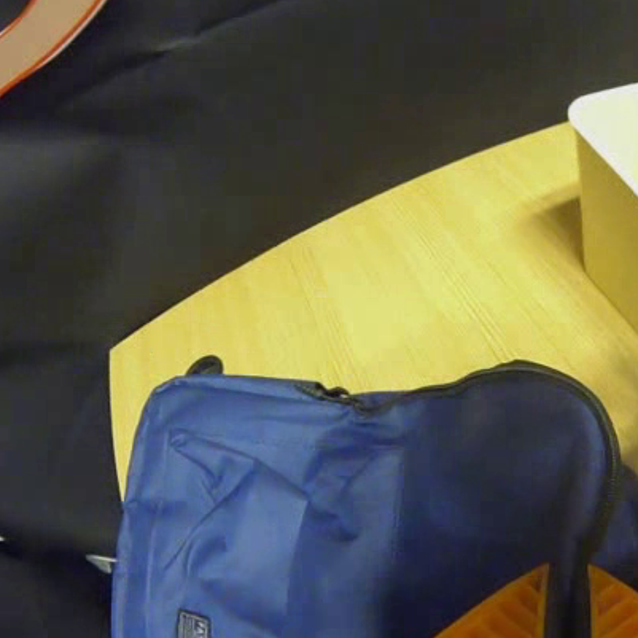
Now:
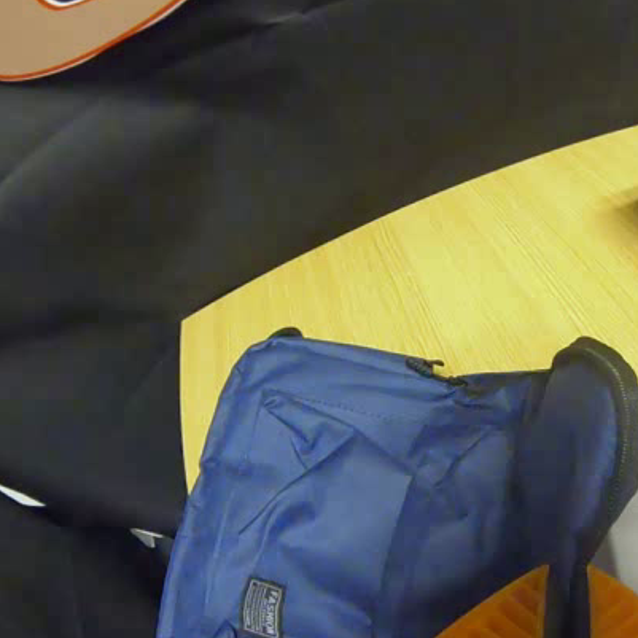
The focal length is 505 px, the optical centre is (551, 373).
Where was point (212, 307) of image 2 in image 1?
[136, 336]
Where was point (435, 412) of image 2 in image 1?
[329, 436]
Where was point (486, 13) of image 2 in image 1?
[388, 20]
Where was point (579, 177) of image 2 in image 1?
[500, 182]
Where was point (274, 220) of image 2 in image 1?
[190, 244]
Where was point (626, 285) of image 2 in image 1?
[540, 296]
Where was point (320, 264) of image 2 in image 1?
[238, 287]
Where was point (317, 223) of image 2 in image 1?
[233, 244]
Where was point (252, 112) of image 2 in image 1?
[158, 138]
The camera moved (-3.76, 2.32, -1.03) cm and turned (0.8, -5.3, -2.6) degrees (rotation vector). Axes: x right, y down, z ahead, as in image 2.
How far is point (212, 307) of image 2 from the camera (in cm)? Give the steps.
Same point in image 1: (136, 336)
Lens distortion: too large to triangulate
Estimated depth ≈ 54.9 cm
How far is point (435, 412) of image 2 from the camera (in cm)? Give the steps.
Same point in image 1: (329, 436)
Lens distortion: too large to triangulate
Estimated depth ≈ 33.2 cm
